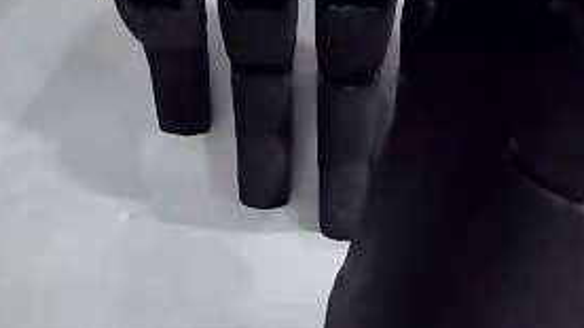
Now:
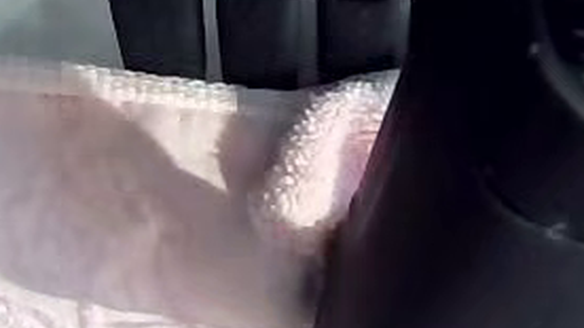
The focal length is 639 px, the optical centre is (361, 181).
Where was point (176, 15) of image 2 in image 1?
on the gripper
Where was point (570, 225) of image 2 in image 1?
on the gripper
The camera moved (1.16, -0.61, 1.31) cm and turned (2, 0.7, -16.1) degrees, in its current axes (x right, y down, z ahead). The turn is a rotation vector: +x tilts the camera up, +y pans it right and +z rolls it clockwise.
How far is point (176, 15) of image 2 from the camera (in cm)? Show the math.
Match in image 1: it moves with the camera, so can't triangulate
Depth by eye ≈ 9.8 cm
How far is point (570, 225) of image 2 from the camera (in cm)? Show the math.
Match in image 1: it moves with the camera, so can't triangulate
Depth by eye ≈ 5.5 cm
